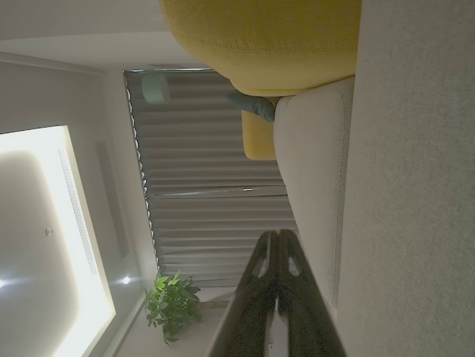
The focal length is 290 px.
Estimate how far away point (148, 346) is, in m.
3.451
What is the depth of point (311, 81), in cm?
76.6
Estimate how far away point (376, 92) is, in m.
0.285
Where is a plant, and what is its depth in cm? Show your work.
Location: (171, 305)
Endpoints: (148, 324), (192, 285)
Apparent size = √((192 − 148)² + (324 − 285)²) = 59 px
Actual size ≈ 72.0 cm
Distance from the camera = focal length × actual size ÷ apparent size = 290 × 72.0 ÷ 59 = 353.9 cm
